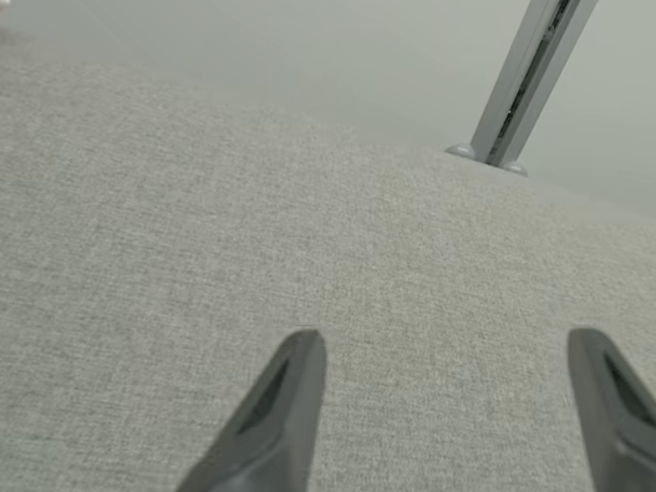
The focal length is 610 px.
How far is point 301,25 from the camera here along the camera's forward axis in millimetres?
659

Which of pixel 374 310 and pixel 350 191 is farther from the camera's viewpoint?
pixel 350 191

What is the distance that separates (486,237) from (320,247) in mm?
90

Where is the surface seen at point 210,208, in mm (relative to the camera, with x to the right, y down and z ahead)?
(-46, -15, 260)

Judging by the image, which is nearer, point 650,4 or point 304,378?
point 304,378

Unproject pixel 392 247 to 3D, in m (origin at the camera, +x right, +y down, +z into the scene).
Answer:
(0.027, 0.001, 0.270)

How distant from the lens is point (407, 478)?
17.5 cm

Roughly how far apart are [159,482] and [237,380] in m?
0.038

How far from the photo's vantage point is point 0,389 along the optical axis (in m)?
0.174

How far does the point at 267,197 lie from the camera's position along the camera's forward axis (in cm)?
28.0

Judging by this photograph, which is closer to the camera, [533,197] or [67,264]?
[67,264]

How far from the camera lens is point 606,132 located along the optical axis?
2.278ft

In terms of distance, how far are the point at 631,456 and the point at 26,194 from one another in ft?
0.743

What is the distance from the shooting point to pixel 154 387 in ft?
0.603

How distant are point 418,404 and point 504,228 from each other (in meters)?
0.144

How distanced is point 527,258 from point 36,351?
0.670 feet

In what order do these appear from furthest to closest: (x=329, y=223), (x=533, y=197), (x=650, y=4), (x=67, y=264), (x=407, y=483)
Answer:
(x=650, y=4)
(x=533, y=197)
(x=329, y=223)
(x=67, y=264)
(x=407, y=483)

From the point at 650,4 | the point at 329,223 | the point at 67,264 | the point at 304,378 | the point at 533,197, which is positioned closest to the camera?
the point at 304,378

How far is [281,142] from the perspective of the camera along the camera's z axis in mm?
335

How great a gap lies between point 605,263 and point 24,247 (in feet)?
0.846

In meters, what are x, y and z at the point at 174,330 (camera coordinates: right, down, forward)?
(-0.046, 0.026, 0.202)

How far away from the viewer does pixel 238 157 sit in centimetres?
30.6

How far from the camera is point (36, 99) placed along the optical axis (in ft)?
1.000
